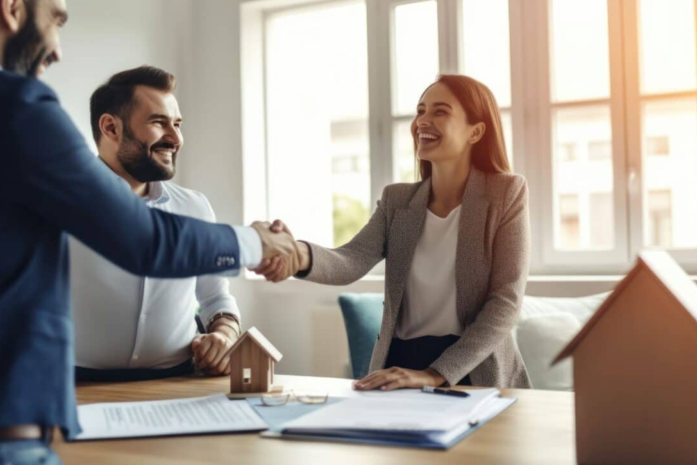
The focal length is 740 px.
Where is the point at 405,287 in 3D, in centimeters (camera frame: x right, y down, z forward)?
(16, 15, 207)

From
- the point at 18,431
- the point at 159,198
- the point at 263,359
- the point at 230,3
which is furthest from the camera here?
the point at 230,3

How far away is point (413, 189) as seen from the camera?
7.37 feet

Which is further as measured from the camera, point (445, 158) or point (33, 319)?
point (445, 158)

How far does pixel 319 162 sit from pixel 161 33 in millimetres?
1178

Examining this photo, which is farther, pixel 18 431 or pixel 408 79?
pixel 408 79

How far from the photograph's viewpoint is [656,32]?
3.30m

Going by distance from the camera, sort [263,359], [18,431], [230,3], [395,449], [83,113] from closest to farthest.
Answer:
[18,431] → [395,449] → [263,359] → [83,113] → [230,3]

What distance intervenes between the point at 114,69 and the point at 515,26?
2005mm

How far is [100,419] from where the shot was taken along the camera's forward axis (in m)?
1.29

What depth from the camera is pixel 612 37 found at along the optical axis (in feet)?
10.9

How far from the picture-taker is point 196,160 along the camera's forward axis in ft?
14.0

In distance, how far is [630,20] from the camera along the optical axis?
129 inches

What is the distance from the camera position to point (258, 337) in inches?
60.4

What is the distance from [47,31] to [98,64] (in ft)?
9.20

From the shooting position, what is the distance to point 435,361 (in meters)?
1.79

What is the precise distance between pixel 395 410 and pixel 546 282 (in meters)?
2.22

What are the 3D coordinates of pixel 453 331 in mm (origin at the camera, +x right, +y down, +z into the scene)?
(283, 268, 2001)

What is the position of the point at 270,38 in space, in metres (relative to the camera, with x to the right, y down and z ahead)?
(-0.45, -1.13, 4.29)

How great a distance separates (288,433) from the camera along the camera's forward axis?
1.16 meters

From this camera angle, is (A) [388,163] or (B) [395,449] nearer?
(B) [395,449]

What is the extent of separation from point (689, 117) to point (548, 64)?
66 centimetres

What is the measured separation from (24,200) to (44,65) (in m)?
0.27
